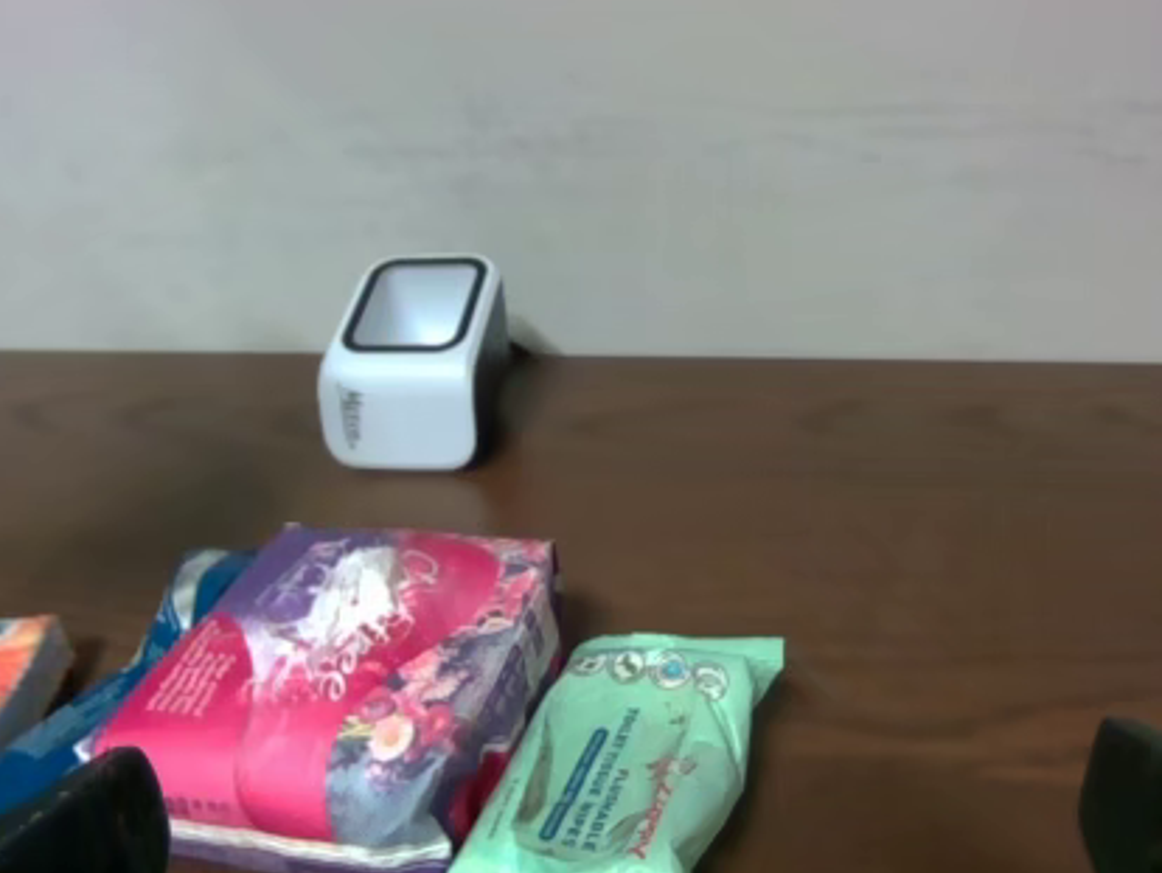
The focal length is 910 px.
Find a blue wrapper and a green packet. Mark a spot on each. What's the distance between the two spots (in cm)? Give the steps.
Blue wrapper: at (40, 756), depth ≈ 29.4 cm
Green packet: at (616, 795), depth ≈ 26.6 cm
Offset across the image ≈ 18.7 cm
Depth offset = 29.4 − 26.6 = 2.8 cm
Distance = √(offset across the image² + depth offset²) = √(18.7² + 2.8²) = 18.9 cm
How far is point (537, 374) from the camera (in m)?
0.60
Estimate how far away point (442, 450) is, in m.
0.49
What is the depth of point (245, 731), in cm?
26.2
